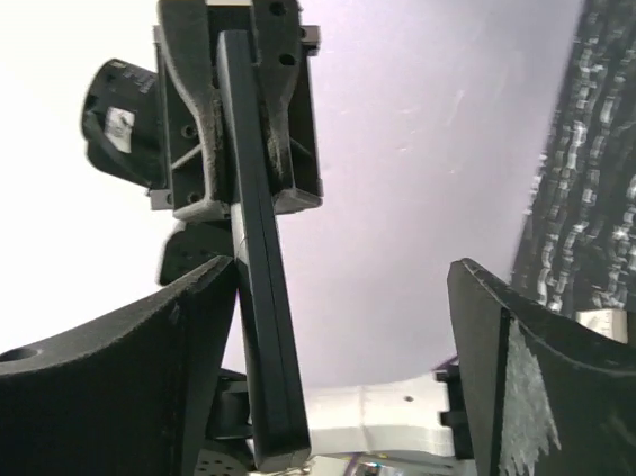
Question: Point to the long black bar. It may not be in the frame, in which case answer "n/a".
Answer: (254,217)

